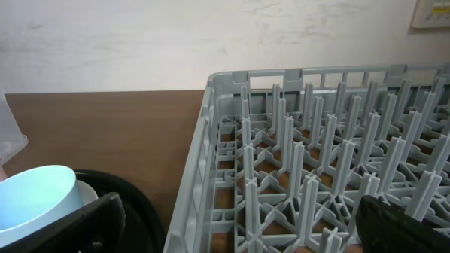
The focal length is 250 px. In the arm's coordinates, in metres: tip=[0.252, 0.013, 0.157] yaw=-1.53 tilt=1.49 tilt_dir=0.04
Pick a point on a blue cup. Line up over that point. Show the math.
Blue cup: at (41, 196)
Where the gripper would land: below the image
Gap right in the image ≈ -0.197 m
Gap up in the image ≈ 0.101 m
Image right, in the arm's axes = (cos(yaw), sin(yaw)) = (cos(-1.53), sin(-1.53)) = (0.041, -0.999)
Image up, in the arm's axes = (-sin(yaw), cos(yaw)) = (0.999, 0.041)
Move = gap right × image right + gap up × image up = -0.197 × (0.041, -0.999) + 0.101 × (0.999, 0.041) = (0.093, 0.201) m
Goal = tip + move = (0.252, 0.013) + (0.093, 0.201) = (0.345, 0.214) m
Length of the move = √(0.093² + 0.201²) = 0.221 m
Already lined up (within 0.02 m)? 0.221 ≥ 0.02, so no
